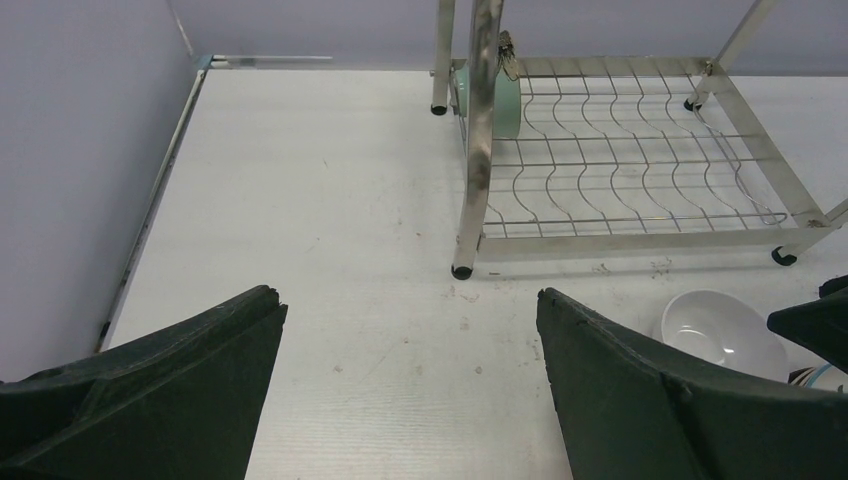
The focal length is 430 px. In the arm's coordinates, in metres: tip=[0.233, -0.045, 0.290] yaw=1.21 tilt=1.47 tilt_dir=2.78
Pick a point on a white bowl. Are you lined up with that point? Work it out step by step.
White bowl: pixel (711, 325)
Spot straight below the gripper: (402, 437)
Gap right in the picture: about 0.316 m
Gap up in the picture: about 0.109 m
Picture right, in the arm's axes = (cos(yaw), sin(yaw)) = (cos(1.21), sin(1.21)) = (0.353, 0.936)
Picture up, in the arm's axes = (-sin(yaw), cos(yaw)) = (-0.936, 0.353)
Move = gap right * picture right + gap up * picture up = 0.316 * (0.353, 0.936) + 0.109 * (-0.936, 0.353) = (0.010, 0.334) m
Target = tip + move = (0.233, -0.045) + (0.010, 0.334) = (0.243, 0.289) m
Distance to move = sqrt(0.010^2 + 0.334^2) = 0.334 m
Lined up (within 0.02 m)? 0.334 >= 0.02, so no
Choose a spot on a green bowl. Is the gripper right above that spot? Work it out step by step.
Green bowl: pixel (507, 87)
Spot straight below the gripper: (402, 437)
Gap right in the picture: about 0.098 m
Gap up in the picture: about 0.320 m
Picture right, in the arm's axes = (cos(yaw), sin(yaw)) = (cos(1.21), sin(1.21)) = (0.353, 0.936)
Picture up, in the arm's axes = (-sin(yaw), cos(yaw)) = (-0.936, 0.353)
Move = gap right * picture right + gap up * picture up = 0.098 * (0.353, 0.936) + 0.320 * (-0.936, 0.353) = (-0.265, 0.205) m
Target = tip + move = (0.233, -0.045) + (-0.265, 0.205) = (-0.032, 0.160) m
Distance to move = sqrt((-0.265)^2 + 0.205^2) = 0.335 m
Lined up (within 0.02 m)? 0.335 >= 0.02, so no
